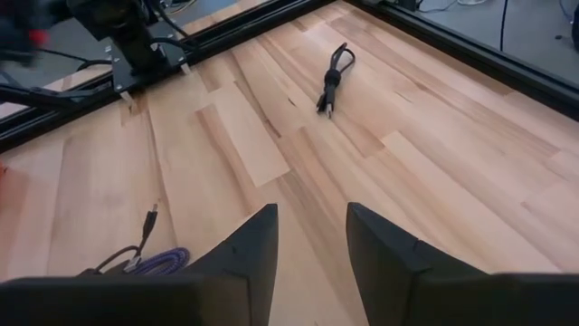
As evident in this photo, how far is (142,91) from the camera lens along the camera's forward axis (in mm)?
482

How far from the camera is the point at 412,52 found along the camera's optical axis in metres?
0.396

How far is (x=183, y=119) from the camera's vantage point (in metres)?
0.410

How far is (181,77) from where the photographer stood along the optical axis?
0.485 meters

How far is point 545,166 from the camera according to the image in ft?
0.836

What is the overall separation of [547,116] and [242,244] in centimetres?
35.0

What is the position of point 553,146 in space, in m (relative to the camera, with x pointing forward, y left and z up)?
(0.265, -0.242, 0.018)

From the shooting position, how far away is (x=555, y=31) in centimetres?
167.4

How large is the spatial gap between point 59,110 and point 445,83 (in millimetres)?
559

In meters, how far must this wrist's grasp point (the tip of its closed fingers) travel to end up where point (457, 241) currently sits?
0.179

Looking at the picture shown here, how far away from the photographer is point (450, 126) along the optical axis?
30.3cm

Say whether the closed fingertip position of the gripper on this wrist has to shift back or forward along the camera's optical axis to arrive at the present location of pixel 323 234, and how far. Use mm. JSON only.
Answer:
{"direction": "forward", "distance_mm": 150}

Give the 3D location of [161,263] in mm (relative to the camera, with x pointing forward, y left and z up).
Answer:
(264, 114, -88)

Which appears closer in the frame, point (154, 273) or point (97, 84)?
point (154, 273)

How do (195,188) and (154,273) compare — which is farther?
(195,188)

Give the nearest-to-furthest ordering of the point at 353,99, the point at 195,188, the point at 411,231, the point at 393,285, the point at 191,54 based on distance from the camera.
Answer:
the point at 393,285
the point at 411,231
the point at 195,188
the point at 353,99
the point at 191,54

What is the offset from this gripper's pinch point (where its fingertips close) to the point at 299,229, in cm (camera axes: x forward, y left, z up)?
(15.8, -0.1, -4.0)

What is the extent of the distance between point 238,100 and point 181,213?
0.584 ft

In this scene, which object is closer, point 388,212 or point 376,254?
point 376,254

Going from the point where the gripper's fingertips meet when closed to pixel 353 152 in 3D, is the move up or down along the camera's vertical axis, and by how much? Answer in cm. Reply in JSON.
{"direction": "up", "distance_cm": 3.2}

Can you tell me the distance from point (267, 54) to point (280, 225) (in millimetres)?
306

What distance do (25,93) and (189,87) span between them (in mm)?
234

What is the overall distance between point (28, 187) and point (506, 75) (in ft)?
1.998

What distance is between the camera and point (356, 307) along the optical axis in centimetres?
21.7

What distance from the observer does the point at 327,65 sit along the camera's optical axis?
1.369ft

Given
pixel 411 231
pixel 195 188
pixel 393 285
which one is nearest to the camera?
pixel 393 285

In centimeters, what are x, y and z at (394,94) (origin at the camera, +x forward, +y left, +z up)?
(35.2, -12.9, 8.5)
